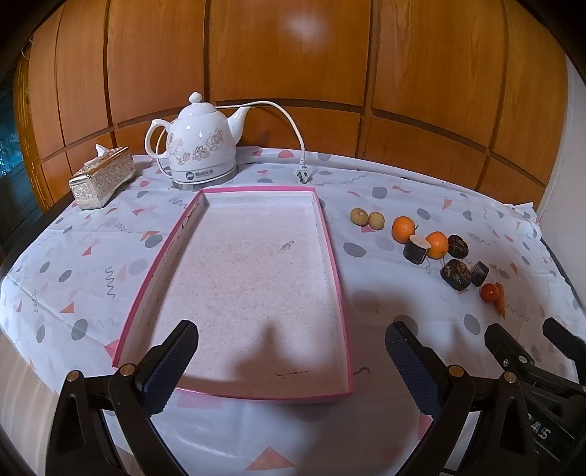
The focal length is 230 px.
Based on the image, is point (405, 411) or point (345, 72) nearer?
point (405, 411)

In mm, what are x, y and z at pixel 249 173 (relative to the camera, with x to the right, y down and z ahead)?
(-89, -176, 463)

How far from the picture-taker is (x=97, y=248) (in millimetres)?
276

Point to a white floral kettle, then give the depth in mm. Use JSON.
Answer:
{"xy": [199, 144], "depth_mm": 360}

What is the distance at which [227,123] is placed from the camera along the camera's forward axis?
1.268 feet

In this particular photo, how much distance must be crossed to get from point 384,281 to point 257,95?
0.481 metres

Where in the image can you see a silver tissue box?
(102, 177)

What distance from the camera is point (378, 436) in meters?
0.122

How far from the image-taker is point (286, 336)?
0.190 m

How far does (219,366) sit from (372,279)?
18.5 centimetres

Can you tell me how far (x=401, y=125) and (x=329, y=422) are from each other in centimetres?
57.7

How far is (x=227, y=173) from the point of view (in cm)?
43.8

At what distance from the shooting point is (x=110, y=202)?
1.297 feet

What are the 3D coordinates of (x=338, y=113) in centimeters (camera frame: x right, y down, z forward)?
(10.9, -32.6, 43.8)

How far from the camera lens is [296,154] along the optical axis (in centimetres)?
49.1

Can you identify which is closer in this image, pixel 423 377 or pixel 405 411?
pixel 423 377

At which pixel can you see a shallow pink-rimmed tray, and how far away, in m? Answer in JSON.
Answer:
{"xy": [328, 253], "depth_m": 0.236}

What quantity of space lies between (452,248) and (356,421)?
0.982 ft

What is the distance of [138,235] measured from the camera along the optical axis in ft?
0.981

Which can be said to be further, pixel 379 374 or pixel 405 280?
pixel 405 280
